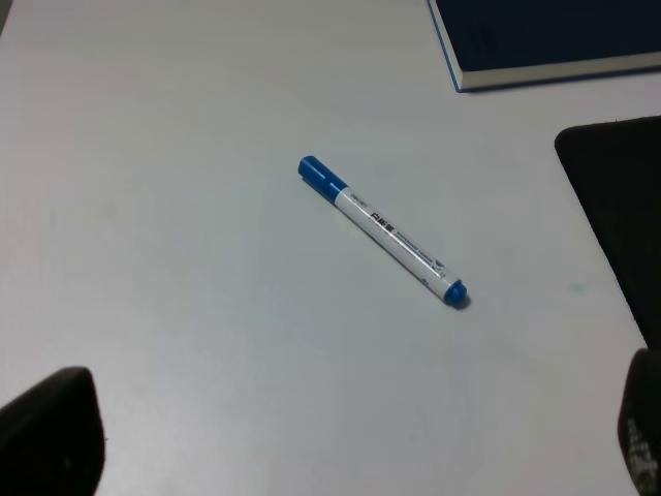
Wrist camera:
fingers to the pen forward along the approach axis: 256mm
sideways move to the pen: right 27mm
